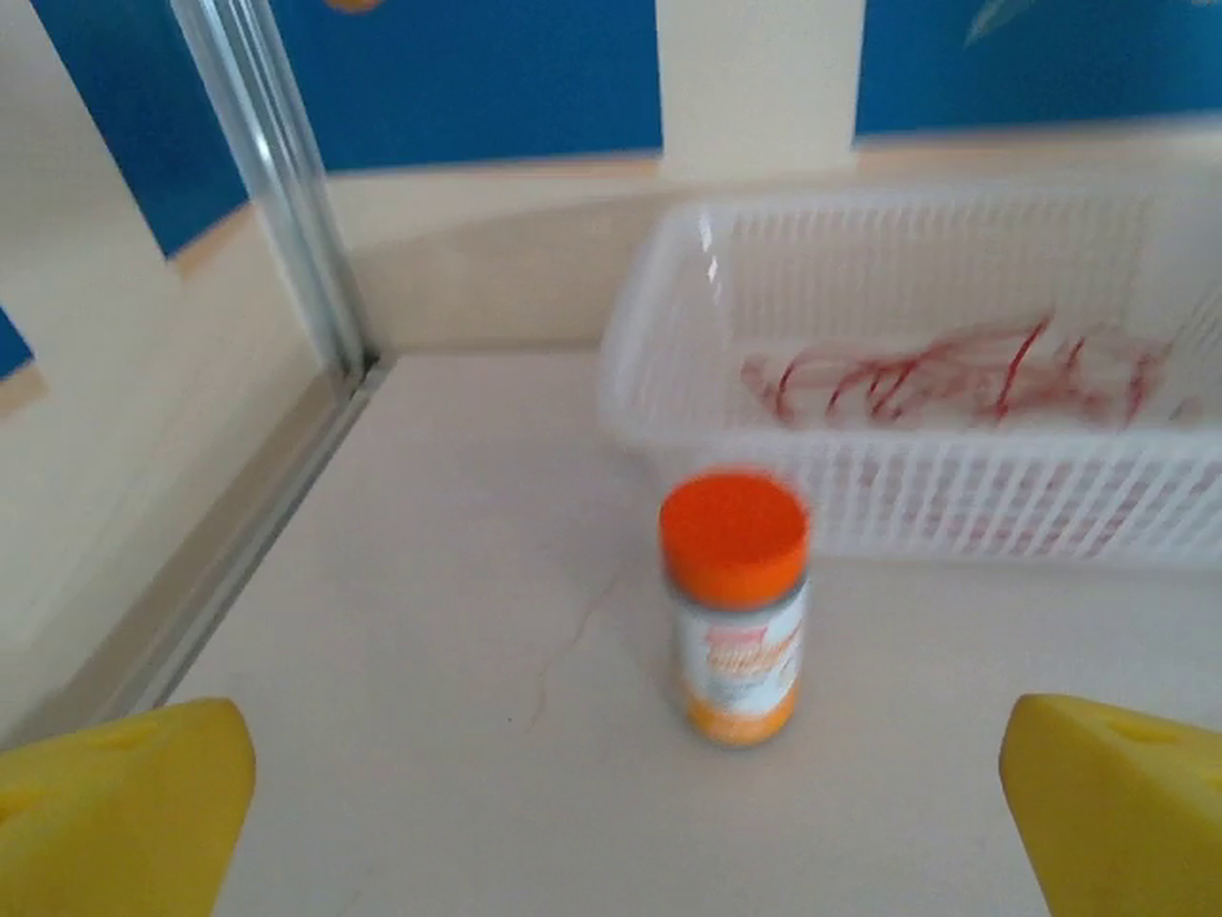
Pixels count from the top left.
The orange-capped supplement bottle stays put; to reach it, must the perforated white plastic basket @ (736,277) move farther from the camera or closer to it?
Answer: closer
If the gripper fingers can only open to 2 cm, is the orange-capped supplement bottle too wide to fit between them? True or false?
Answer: True
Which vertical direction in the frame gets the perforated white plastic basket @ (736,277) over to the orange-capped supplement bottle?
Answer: down
